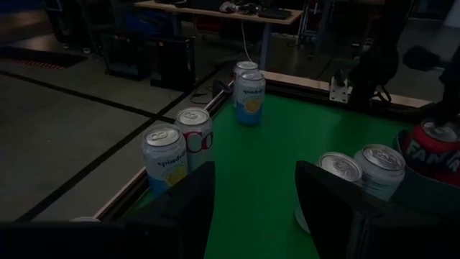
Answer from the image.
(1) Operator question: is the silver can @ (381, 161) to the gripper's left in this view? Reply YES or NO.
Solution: NO.
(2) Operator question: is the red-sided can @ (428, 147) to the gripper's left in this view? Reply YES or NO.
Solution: NO.
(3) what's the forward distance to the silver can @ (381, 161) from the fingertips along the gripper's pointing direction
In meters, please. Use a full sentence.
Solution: Along the gripper's pointing direction, the silver can @ (381, 161) lies ahead of the fingertips by 0.182 meters.
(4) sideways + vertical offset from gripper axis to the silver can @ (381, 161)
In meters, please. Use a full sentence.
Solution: The in-plane displacement from the gripper axis to the silver can @ (381, 161) amounts to 0.190 meters right and 0.087 meters down.
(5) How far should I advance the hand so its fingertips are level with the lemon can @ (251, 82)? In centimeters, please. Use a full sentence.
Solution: Along the tool axis, the lemon can @ (251, 82) sits beyond the tool tip by 43.4 centimeters.
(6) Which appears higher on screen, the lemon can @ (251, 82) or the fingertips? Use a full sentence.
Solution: The lemon can @ (251, 82) is higher in the image.
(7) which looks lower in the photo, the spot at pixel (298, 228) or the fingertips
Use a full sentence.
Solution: The spot at pixel (298, 228) is lower in the photo.
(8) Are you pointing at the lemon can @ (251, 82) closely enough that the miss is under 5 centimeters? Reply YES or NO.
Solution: YES.
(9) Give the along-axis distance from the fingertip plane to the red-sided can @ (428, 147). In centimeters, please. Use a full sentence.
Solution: Ignoring sideways offset, the red-sided can @ (428, 147) is ahead of the fingertips along the gripper's pointing direction by 23.1 centimeters.
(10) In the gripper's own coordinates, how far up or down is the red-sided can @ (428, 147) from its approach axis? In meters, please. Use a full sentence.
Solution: The TCP, moving up or down in gripper coordinates to center on the red-sided can @ (428, 147), needs to go 0.088 meters down.
